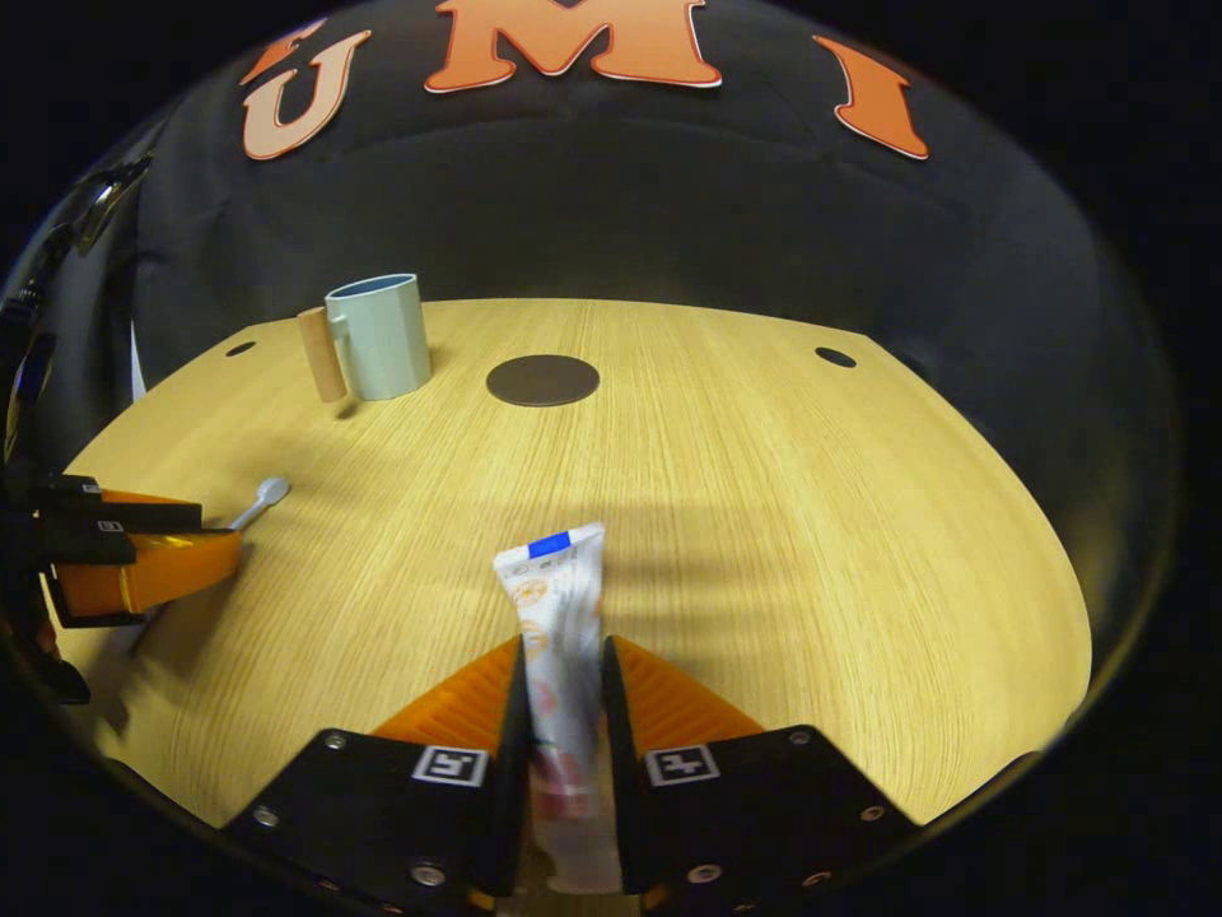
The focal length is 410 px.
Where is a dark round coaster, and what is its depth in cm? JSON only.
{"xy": [542, 380], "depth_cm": 31.7}
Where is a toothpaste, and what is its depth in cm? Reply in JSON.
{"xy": [549, 571], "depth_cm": 15.4}
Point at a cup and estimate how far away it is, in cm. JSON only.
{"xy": [368, 320], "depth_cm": 24.8}
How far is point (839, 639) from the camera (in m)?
0.14
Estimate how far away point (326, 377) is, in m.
0.24
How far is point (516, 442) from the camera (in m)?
0.26
